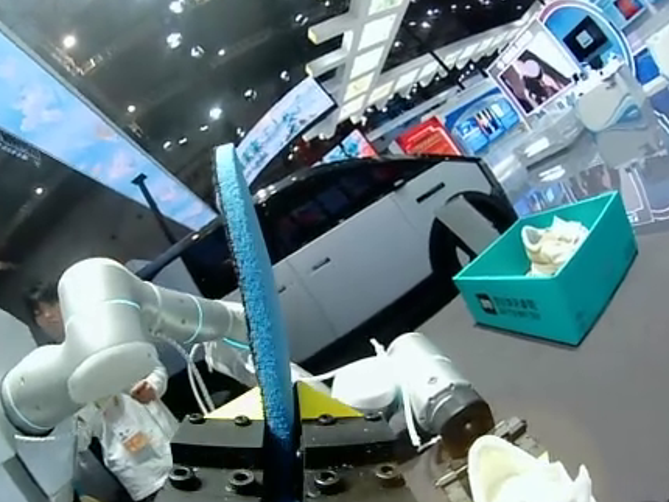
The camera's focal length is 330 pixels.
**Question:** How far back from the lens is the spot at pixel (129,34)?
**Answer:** 363 centimetres

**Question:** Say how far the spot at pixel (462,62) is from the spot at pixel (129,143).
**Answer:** 816 centimetres

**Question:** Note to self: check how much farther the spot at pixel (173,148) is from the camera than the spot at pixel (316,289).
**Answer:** 316 centimetres

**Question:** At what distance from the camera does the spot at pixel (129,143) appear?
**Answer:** 493 centimetres

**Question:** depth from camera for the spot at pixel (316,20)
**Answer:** 563 centimetres

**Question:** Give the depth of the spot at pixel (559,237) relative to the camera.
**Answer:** 63 centimetres

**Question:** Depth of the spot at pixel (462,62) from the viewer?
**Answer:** 732 centimetres

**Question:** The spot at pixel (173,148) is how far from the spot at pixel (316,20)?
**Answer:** 399 centimetres

